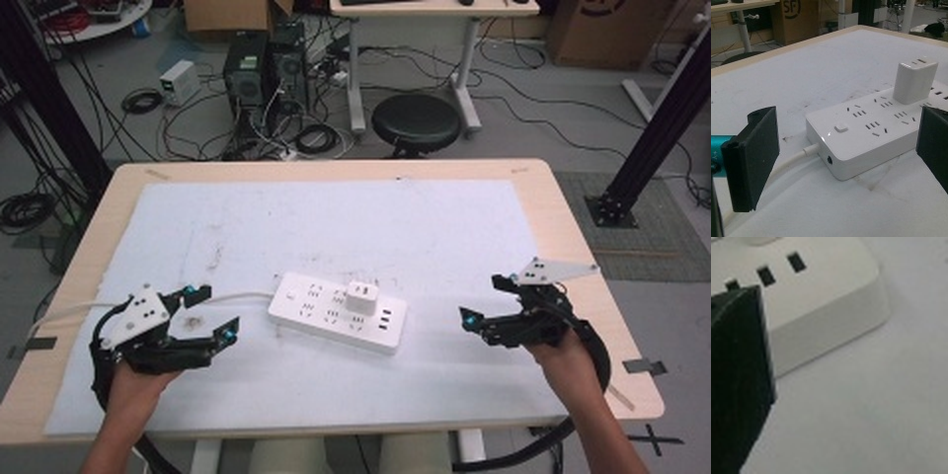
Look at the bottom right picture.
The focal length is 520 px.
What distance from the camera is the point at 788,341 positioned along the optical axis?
0.717 ft

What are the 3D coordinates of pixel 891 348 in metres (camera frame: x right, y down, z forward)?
(0.028, -0.003, 0.230)

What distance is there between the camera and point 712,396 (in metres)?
0.089

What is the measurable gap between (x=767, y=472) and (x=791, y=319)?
6.0 centimetres

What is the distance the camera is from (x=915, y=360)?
22.3cm

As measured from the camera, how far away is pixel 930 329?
0.230 meters

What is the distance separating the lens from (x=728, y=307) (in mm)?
97

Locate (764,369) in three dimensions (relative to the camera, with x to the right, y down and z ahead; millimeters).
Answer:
(-12, 3, 109)

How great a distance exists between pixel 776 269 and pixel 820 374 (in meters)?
0.048

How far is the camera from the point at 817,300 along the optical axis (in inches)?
8.42

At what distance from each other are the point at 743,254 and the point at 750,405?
14.8cm

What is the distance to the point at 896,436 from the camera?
206mm

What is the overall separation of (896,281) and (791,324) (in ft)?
0.213

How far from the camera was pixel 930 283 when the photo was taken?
0.804 ft

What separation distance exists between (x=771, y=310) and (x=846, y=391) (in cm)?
4.5

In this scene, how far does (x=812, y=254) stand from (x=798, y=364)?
4.8 cm

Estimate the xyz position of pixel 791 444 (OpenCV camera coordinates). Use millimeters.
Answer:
(-14, 35, 216)

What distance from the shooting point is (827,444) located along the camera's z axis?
0.212m
